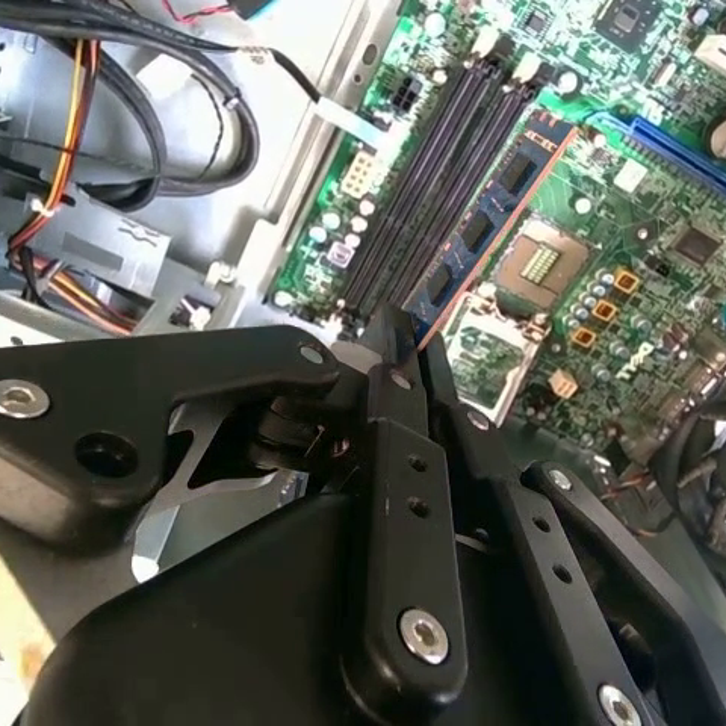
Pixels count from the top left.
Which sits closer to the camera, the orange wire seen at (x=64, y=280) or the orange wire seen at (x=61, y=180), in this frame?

orange wire seen at (x=61, y=180)

